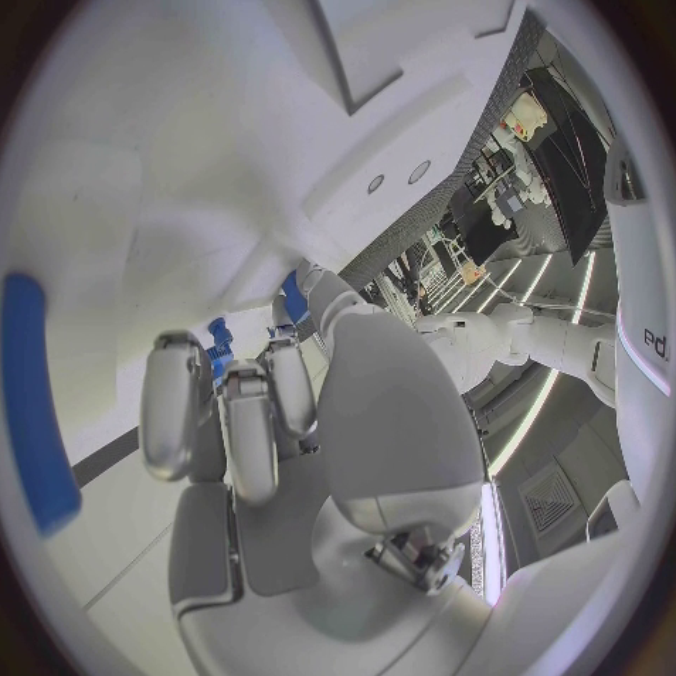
The point at (183, 302) is at a depth of 77 millimetres.
The camera is separated from the point at (220, 204) by 55 millimetres.
For the point at (173, 294) versus the point at (353, 244), closer to the camera is the point at (173, 294).
The depth of the point at (165, 318) is 73 millimetres.
